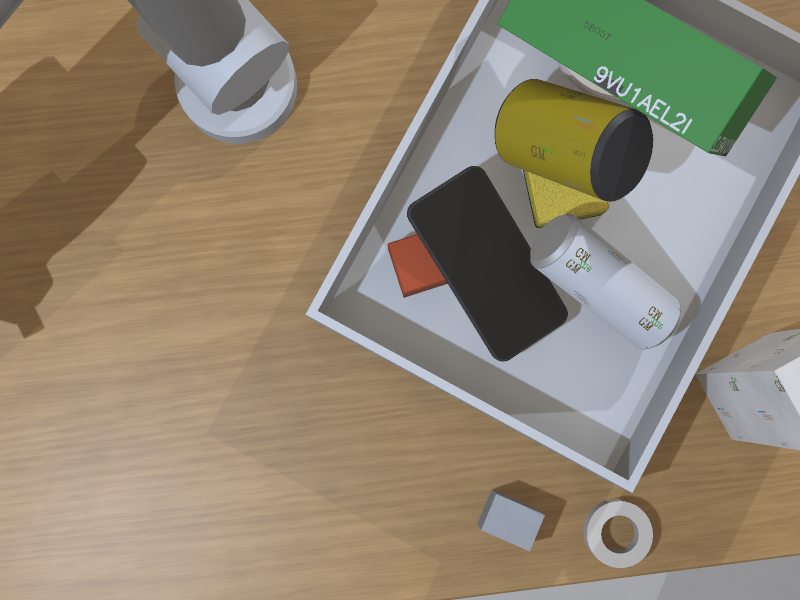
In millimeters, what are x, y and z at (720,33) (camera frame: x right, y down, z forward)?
(282, -235, 1007)

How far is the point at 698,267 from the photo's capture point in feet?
3.297

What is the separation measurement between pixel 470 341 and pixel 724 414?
225mm

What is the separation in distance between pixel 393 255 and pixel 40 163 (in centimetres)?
32.9

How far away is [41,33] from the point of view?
3.356 ft

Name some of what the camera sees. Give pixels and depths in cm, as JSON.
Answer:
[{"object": "can", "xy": [605, 281], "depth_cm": 92.2}]

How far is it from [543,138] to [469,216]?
3.78 inches

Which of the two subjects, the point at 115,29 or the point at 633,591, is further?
the point at 633,591

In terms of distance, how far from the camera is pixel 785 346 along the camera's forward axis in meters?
0.873

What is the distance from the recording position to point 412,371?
3.037 feet

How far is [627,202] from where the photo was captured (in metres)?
1.009

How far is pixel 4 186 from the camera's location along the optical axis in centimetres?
101.2

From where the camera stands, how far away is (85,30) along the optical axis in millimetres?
1023

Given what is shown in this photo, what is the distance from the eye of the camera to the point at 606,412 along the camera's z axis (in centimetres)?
99.5

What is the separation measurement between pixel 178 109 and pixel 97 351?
226mm

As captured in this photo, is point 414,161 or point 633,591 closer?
point 414,161

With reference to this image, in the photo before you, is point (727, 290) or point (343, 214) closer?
point (727, 290)

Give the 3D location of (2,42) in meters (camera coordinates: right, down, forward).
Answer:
(-0.355, -0.230, 1.022)
